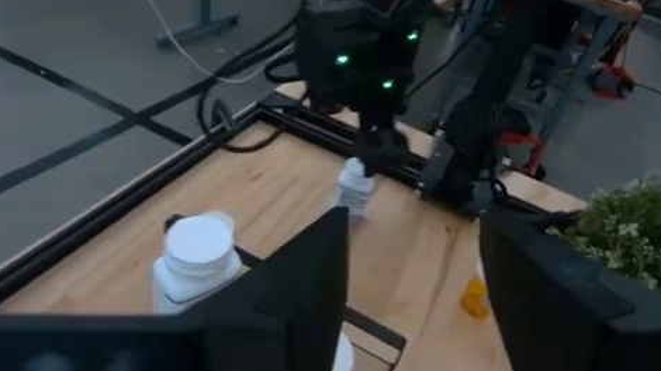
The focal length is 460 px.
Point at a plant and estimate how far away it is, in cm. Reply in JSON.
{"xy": [642, 229], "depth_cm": 50.7}
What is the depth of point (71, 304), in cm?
45.6
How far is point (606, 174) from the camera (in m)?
2.664
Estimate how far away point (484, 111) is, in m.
0.654
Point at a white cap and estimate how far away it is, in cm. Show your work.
Location: (201, 235)
Opposite edges: (165, 243), (232, 243)
Size in pixels = 232 − 165 = 67 px
Real size ≈ 3.8 cm
Depth = focal length × real size / size in pixels = 460 × 3.8 / 67 = 26.1 cm
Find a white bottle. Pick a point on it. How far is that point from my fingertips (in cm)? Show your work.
Where the fingertips would meet: at (423, 233), depth ≈ 11.0 cm
White bottle: at (199, 263), depth ≈ 26.3 cm
Ahead = object depth − fingertip depth = 26.3 − 11.0 = 15.3 cm
Right of the fingertips ≈ -11.6 cm
Down from the fingertips ≈ 4.4 cm
Distance = √(ahead² + right² + down²) = √(15.3² + (-11.6)² + 4.4²) = 19.7 cm
